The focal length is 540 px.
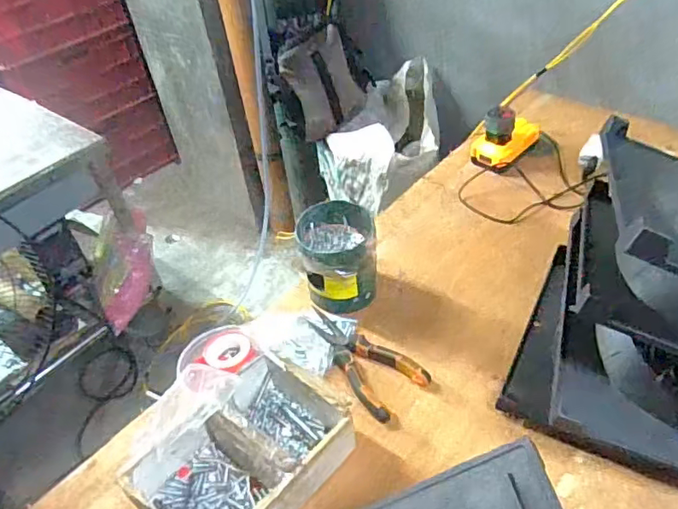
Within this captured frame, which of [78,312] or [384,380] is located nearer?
[384,380]

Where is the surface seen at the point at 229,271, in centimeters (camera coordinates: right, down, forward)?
(-42.4, 6.4, 210.4)

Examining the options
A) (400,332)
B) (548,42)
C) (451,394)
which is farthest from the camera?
(548,42)

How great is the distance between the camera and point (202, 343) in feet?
2.386

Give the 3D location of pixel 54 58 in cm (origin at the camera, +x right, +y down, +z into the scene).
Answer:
(-115.5, -79.5, 221.0)

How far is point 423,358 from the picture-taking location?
728mm

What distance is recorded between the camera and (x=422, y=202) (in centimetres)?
98.0

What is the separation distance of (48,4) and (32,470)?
167.9cm

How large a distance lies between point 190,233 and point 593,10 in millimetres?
1644

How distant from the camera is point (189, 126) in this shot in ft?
6.786

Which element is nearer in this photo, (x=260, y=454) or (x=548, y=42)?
(x=260, y=454)

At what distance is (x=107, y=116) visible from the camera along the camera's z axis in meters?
2.427

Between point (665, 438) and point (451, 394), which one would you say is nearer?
point (665, 438)

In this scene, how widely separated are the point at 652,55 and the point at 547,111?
0.220 meters

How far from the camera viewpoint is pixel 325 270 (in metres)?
0.753

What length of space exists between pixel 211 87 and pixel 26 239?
29.46 inches

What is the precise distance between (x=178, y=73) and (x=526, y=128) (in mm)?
1303

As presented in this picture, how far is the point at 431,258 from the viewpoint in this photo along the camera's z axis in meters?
0.873

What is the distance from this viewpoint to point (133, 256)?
154.4cm

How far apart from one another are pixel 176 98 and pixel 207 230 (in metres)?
0.519

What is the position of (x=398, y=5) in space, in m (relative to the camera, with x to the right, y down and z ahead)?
(0.143, -0.598, 1.310)

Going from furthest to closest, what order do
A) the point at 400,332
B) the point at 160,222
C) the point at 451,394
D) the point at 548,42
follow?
the point at 160,222
the point at 548,42
the point at 400,332
the point at 451,394

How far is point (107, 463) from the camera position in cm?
66.9
